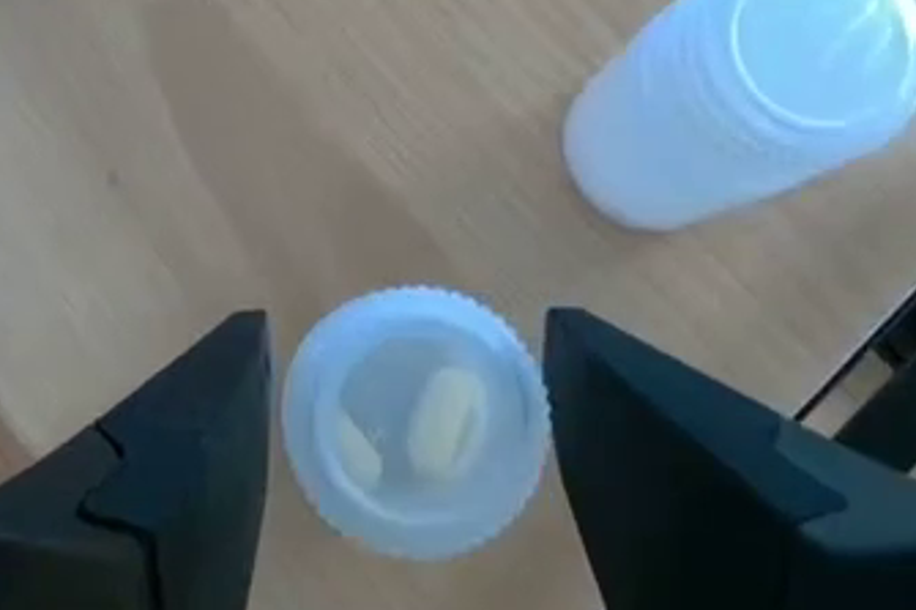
On a centred gripper, which side is a bumper pad against the white bottle located at <766, 83> least needed, right or left?
left
Compared with the spot now at the image centre, does the white bottle located at <766, 83> slip out of the picture earlier or later when the camera turns right?
later
